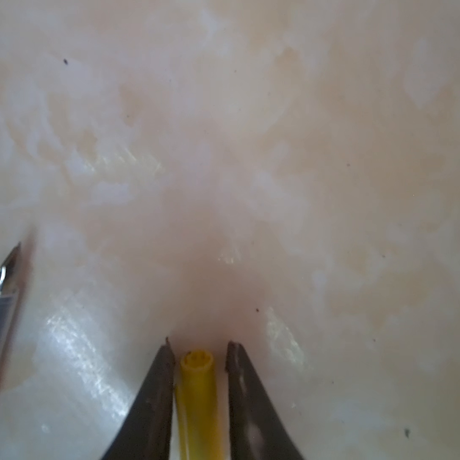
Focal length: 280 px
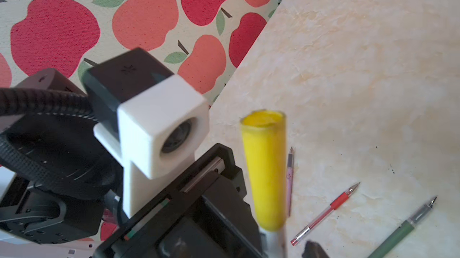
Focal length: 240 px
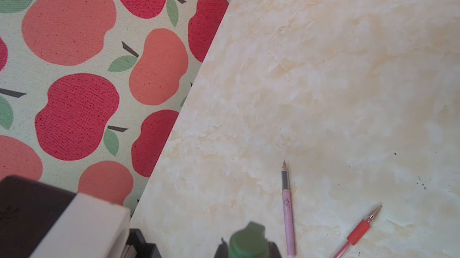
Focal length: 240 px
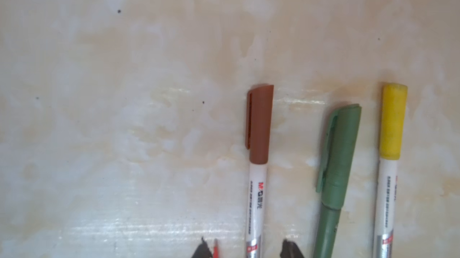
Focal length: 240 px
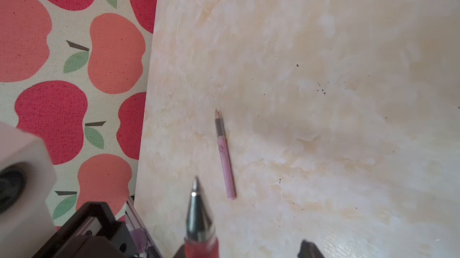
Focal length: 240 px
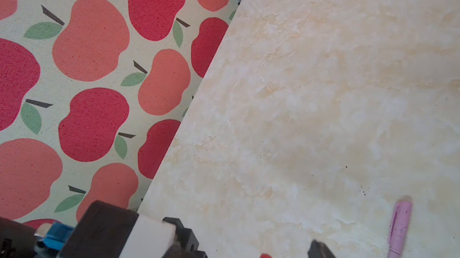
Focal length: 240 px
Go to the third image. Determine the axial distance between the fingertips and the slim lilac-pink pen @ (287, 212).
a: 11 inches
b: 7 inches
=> b
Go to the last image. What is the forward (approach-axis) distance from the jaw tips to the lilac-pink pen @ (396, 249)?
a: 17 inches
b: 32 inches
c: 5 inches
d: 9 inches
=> c
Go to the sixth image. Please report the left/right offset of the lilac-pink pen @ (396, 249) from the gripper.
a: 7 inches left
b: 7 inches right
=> b
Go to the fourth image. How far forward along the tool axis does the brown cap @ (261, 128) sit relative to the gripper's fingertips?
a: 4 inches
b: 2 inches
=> b
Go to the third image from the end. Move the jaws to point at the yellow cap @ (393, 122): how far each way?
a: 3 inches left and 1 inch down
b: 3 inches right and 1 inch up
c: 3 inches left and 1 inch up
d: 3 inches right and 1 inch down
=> b
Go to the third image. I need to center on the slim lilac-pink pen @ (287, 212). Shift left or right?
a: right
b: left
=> a
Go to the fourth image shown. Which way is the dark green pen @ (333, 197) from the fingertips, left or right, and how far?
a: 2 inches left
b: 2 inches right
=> b
